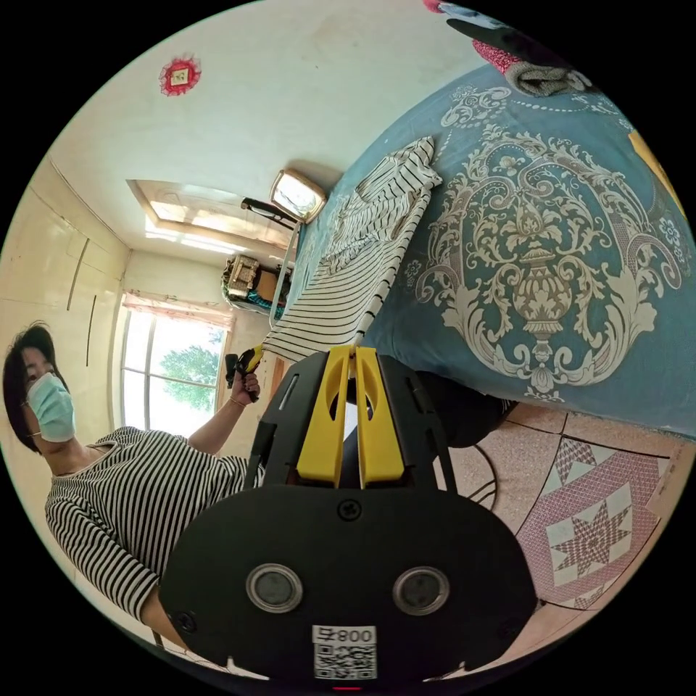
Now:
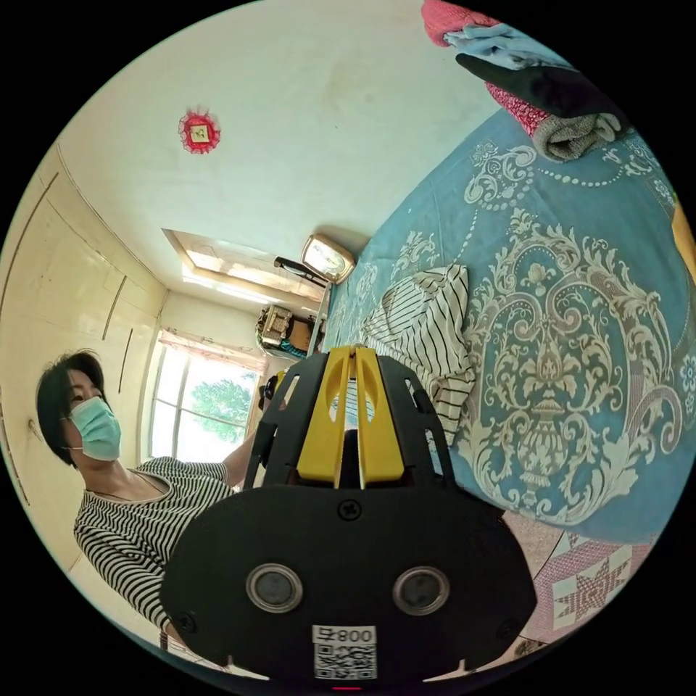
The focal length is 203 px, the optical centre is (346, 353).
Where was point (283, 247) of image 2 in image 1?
[252, 186]
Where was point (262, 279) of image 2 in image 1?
[228, 226]
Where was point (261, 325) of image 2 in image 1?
[227, 276]
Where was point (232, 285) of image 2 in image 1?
[197, 235]
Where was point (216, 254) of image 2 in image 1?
[180, 202]
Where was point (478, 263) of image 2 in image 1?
[451, 164]
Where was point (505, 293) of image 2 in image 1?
[478, 179]
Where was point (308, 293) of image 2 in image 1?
[276, 240]
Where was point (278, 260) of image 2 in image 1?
[245, 202]
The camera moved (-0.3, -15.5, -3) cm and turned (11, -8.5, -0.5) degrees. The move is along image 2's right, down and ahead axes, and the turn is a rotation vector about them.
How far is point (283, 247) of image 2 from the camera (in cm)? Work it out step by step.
Same point in image 1: (252, 186)
Lens distortion: too large to triangulate
Depth ~ 144.2 cm
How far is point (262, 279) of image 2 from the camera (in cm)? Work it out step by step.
Same point in image 1: (228, 226)
Lens distortion: too large to triangulate
Depth ~ 229.7 cm
